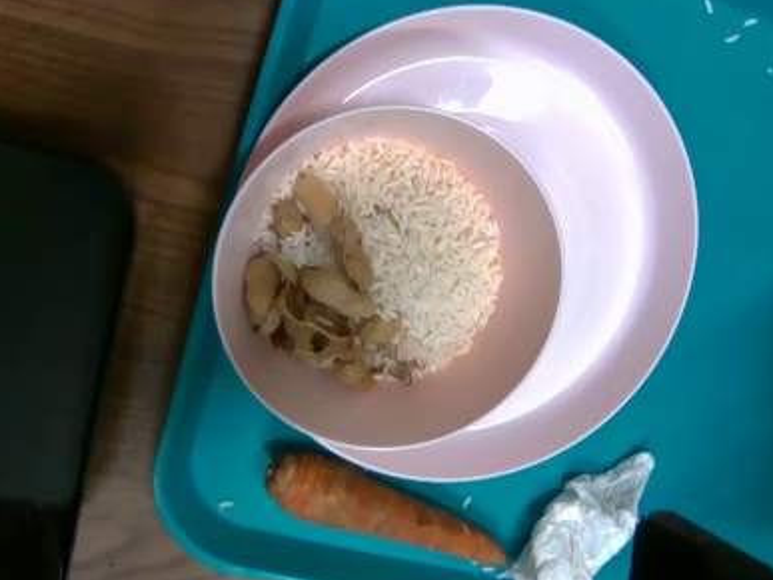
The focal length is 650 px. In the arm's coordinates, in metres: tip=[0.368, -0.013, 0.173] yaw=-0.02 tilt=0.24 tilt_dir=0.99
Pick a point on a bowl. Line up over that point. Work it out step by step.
Bowl: pixel (392, 417)
Going straight down, the gripper lands at: (291, 301)
Error right in the image: about 0.038 m
Error up in the image: about -0.045 m
Image right, in the arm's axes = (cos(yaw), sin(yaw)) = (cos(-0.02), sin(-0.02)) = (1.000, -0.020)
Image up, in the arm's axes = (-sin(yaw), cos(yaw)) = (0.020, 1.000)
Move = error right * image right + error up * image up = 0.038 * (1.000, -0.020) + (-0.045) * (0.020, 1.000) = (0.037, -0.046) m
Target = tip + move = (0.368, -0.013) + (0.037, -0.046) = (0.405, -0.059) m
Length of the move = sqrt(0.037^2 + (-0.046)^2) = 0.059 m
Lined up to begin with (within 0.02 m)? 0.059 >= 0.02, so no
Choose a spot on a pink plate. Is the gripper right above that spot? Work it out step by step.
Pink plate: pixel (498, 65)
Going straight down, the gripper lands at: (291, 301)
Error right in the image: about 0.079 m
Error up in the image: about 0.086 m
Image right, in the arm's axes = (cos(yaw), sin(yaw)) = (cos(-0.02), sin(-0.02)) = (1.000, -0.020)
Image up, in the arm's axes = (-sin(yaw), cos(yaw)) = (0.020, 1.000)
Move = error right * image right + error up * image up = 0.079 * (1.000, -0.020) + 0.086 * (0.020, 1.000) = (0.081, 0.084) m
Target = tip + move = (0.368, -0.013) + (0.081, 0.084) = (0.449, 0.071) m
Length of the move = sqrt(0.081^2 + 0.084^2) = 0.117 m
Lined up (within 0.02 m)? 0.117 >= 0.02, so no
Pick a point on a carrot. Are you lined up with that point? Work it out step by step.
Carrot: pixel (320, 491)
Going straight down, the gripper lands at: (291, 301)
Error right in the image: about 0.011 m
Error up in the image: about -0.081 m
Image right, in the arm's axes = (cos(yaw), sin(yaw)) = (cos(-0.02), sin(-0.02)) = (1.000, -0.020)
Image up, in the arm's axes = (-sin(yaw), cos(yaw)) = (0.020, 1.000)
Move = error right * image right + error up * image up = 0.011 * (1.000, -0.020) + (-0.081) * (0.020, 1.000) = (0.009, -0.081) m
Target = tip + move = (0.368, -0.013) + (0.009, -0.081) = (0.377, -0.094) m
Length of the move = sqrt(0.009^2 + (-0.081)^2) = 0.081 m
Lined up (within 0.02 m)? 0.081 >= 0.02, so no
